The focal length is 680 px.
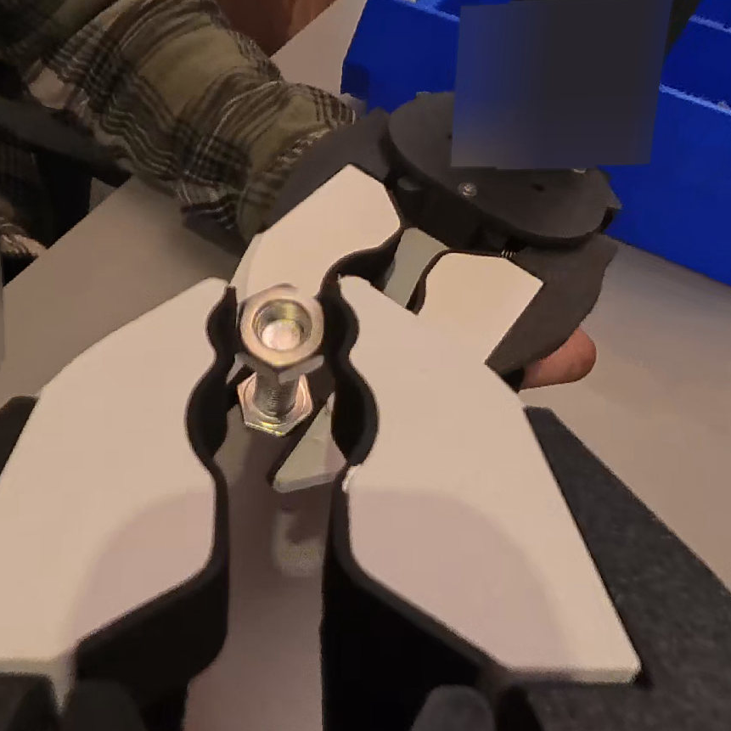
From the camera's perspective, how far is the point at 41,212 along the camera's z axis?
0.48 meters

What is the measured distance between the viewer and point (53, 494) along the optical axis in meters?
0.08

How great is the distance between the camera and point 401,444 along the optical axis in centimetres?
9.0

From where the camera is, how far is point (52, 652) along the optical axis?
6.1 centimetres

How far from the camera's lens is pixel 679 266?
0.43m
